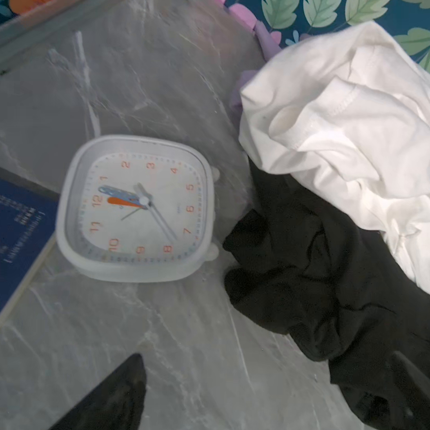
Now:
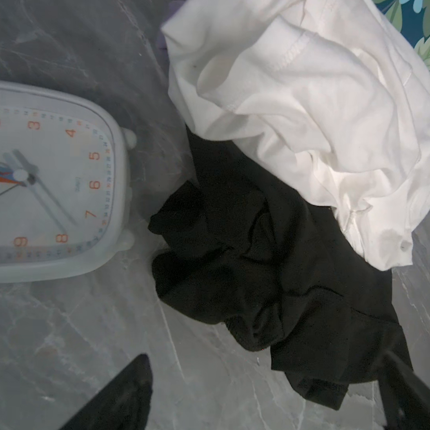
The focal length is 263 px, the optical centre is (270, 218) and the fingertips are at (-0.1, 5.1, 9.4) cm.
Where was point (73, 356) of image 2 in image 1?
[164, 351]
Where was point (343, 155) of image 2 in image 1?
[390, 182]
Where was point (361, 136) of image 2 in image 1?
[406, 166]
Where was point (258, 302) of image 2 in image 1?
[316, 318]
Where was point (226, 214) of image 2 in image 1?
[287, 235]
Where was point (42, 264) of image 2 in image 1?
[154, 267]
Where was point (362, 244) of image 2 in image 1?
[413, 268]
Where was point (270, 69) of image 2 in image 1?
[328, 115]
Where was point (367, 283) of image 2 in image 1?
[421, 308]
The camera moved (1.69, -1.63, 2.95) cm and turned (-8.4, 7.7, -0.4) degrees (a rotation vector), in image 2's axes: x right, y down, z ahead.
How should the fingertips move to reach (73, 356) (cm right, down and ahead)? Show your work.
Match in image 1: (164, 351)
Lens distortion: small
Corrected for the turn = (164, 351) rotated by (8.4, -7.7, 0.4) degrees = (128, 311)
Parallax in x = 128 - 73 = 55 px
Pixels from centre = 128 - 270 = -142 px
Depth = (focal length · move right - pixels from centre · move ahead) / parallax = (263 · 1.69 - (-142) · 2.95) / 55 = (444.47 - (-418.9)) / 55 = 863.37 / 55 = 15.7 cm
Right of the camera ≈ -11.8 cm
Down from the camera ≈ 7.7 cm
Offset = (right, down, depth) - fingertips = (-11.8, 7.7, 15.7) - (-0.1, 5.1, 9.4) = (-11.7, 2.6, 6.3) cm
Between the fingers? no
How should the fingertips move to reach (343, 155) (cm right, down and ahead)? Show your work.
Match in image 1: (390, 182)
Lens distortion: small
Corrected for the turn = (390, 182) rotated by (8.4, -7.7, 0.4) degrees = (353, 145)
Parallax in x = 353 - 343 = 10 px
Pixels from centre = 353 - 270 = 83 px
Depth = (focal length · move right - pixels from centre · move ahead) / parallax = (263 · 1.69 - 83 · 2.95) / 10 = (444.47 - 244.85) / 10 = 199.62 / 10 = 20.0 cm
Right of the camera ≈ 5.6 cm
Down from the camera ≈ -4.5 cm
Offset = (right, down, depth) - fingertips = (5.6, -4.5, 20.0) - (-0.1, 5.1, 9.4) = (5.7, -9.6, 10.6) cm
Between the fingers? no
